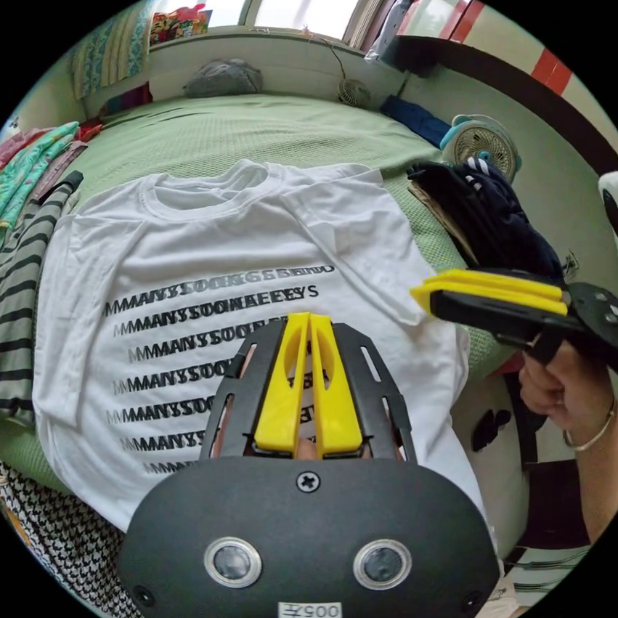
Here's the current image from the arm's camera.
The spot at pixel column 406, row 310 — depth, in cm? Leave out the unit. 23
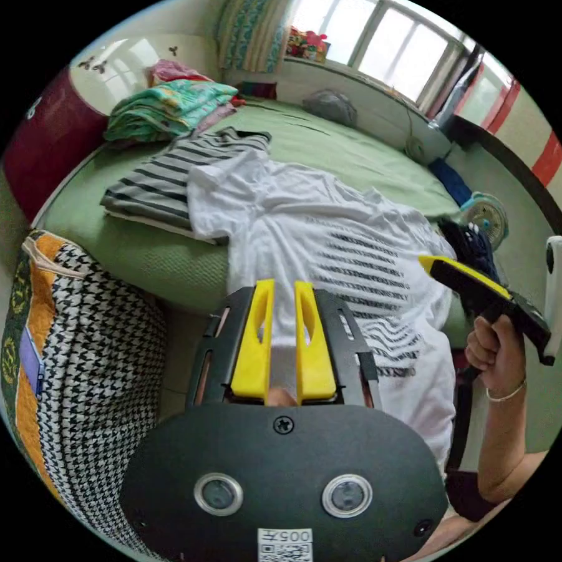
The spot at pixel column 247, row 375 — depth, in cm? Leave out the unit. 6
